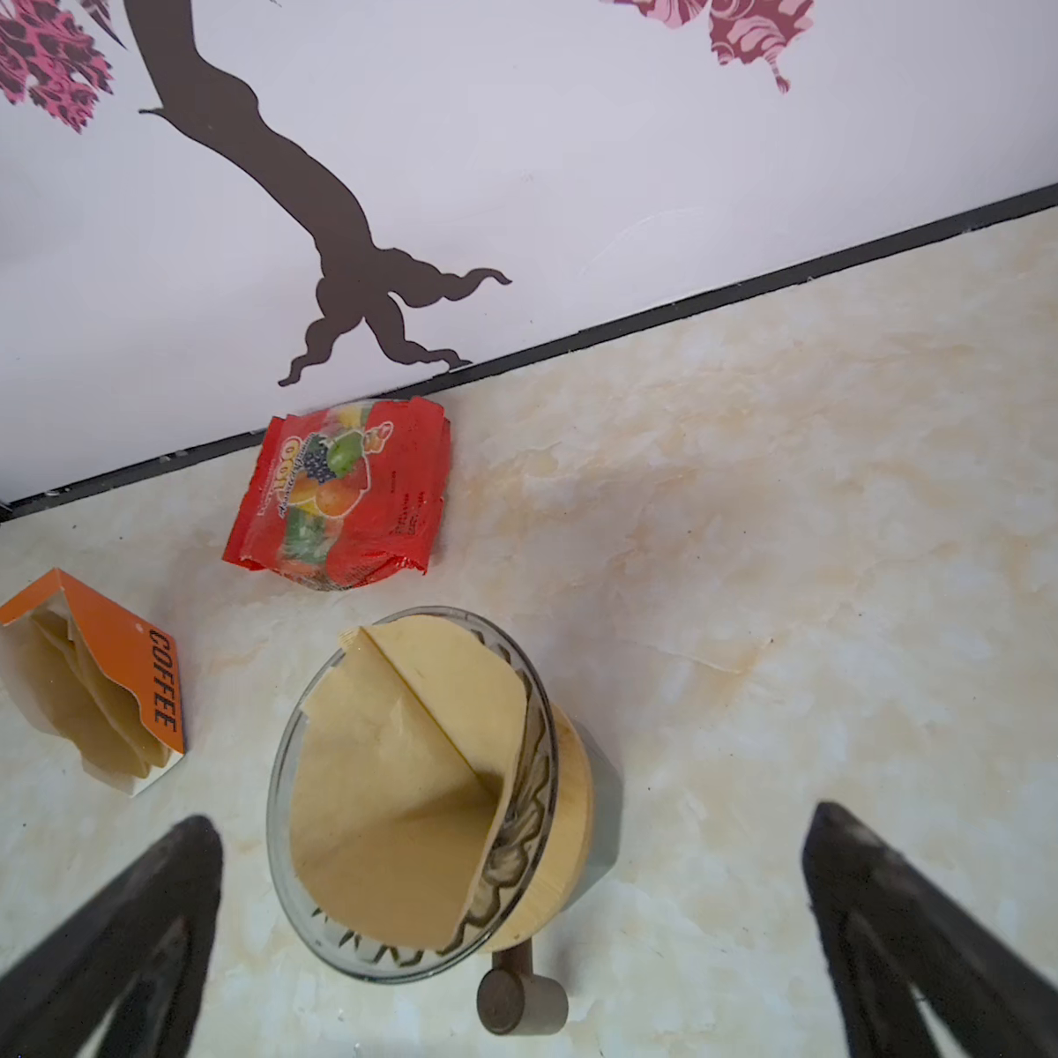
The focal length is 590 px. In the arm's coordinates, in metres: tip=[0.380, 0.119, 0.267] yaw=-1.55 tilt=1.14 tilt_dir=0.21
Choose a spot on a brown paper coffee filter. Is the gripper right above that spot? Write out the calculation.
Brown paper coffee filter: at (420, 707)
Going straight down, the gripper lands at: (697, 923)
Gap right in the image ≈ -0.082 m
Gap up in the image ≈ 0.065 m
Image right, in the arm's axes = (cos(yaw), sin(yaw)) = (cos(-1.55), sin(-1.55)) = (0.021, -1.000)
Image up, in the arm's axes = (-sin(yaw), cos(yaw)) = (1.000, 0.021)
Move = gap right * image right + gap up * image up = -0.082 * (0.021, -1.000) + 0.065 * (1.000, 0.021) = (0.063, 0.083) m
Goal = tip + move = (0.380, 0.119) + (0.063, 0.083) = (0.443, 0.202) m
Length of the move = sqrt(0.063^2 + 0.083^2) = 0.104 m
Lined up (within 0.02 m)? 0.104 >= 0.02, so no
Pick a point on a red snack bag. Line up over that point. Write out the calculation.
Red snack bag: at (337, 519)
Going straight down, the gripper lands at: (697, 923)
Gap right in the image ≈ -0.215 m
Gap up in the image ≈ 0.243 m
Image right, in the arm's axes = (cos(yaw), sin(yaw)) = (cos(-1.55), sin(-1.55)) = (0.021, -1.000)
Image up, in the arm's axes = (-sin(yaw), cos(yaw)) = (1.000, 0.021)
Move = gap right * image right + gap up * image up = -0.215 * (0.021, -1.000) + 0.243 * (1.000, 0.021) = (0.238, 0.220) m
Goal = tip + move = (0.380, 0.119) + (0.238, 0.220) = (0.618, 0.339) m
Length of the move = sqrt(0.238^2 + 0.220^2) = 0.324 m
Lined up to begin with (within 0.02 m)? 0.324 >= 0.02, so no
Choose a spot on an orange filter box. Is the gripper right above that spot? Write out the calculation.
Orange filter box: at (85, 663)
Going straight down, the gripper lands at: (697, 923)
Gap right in the image ≈ -0.376 m
Gap up in the image ≈ 0.146 m
Image right, in the arm's axes = (cos(yaw), sin(yaw)) = (cos(-1.55), sin(-1.55)) = (0.021, -1.000)
Image up, in the arm's axes = (-sin(yaw), cos(yaw)) = (1.000, 0.021)
Move = gap right * image right + gap up * image up = -0.376 * (0.021, -1.000) + 0.146 * (1.000, 0.021) = (0.138, 0.379) m
Goal = tip + move = (0.380, 0.119) + (0.138, 0.379) = (0.518, 0.498) m
Length of the move = sqrt(0.138^2 + 0.379^2) = 0.403 m
Lined up (within 0.02 m)? 0.403 >= 0.02, so no
